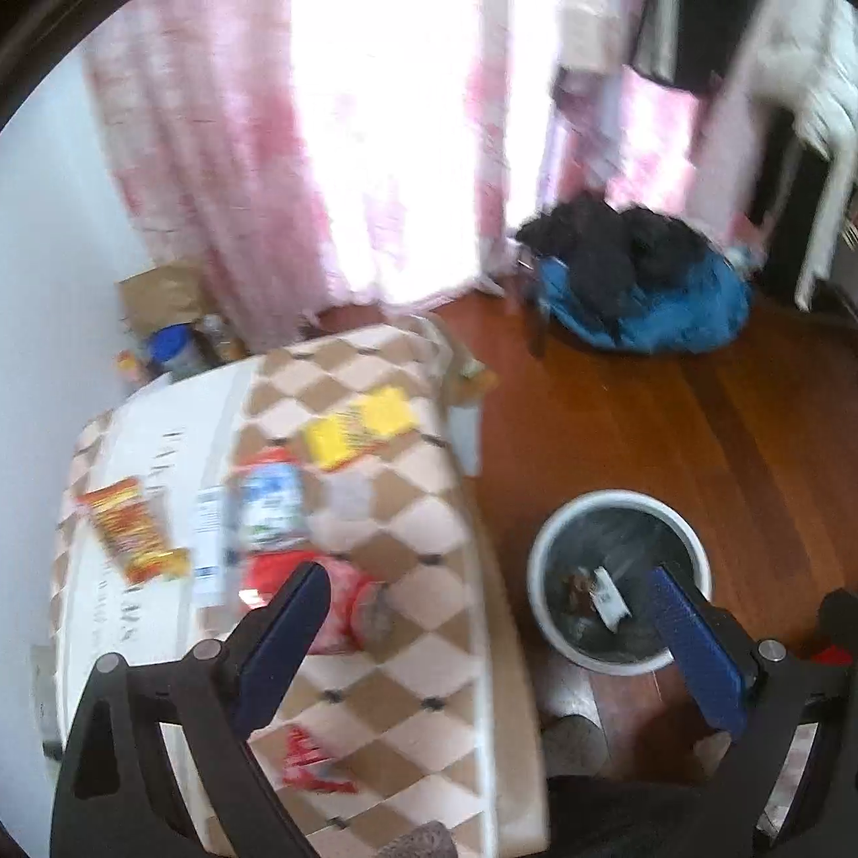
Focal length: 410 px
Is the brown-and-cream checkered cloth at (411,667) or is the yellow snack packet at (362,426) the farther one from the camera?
yellow snack packet

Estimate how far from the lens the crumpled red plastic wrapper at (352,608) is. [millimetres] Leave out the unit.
264

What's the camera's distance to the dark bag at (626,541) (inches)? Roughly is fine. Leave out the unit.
24

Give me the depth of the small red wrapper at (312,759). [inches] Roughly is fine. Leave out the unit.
9

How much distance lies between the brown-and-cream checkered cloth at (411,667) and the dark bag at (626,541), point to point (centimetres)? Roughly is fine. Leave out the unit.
45

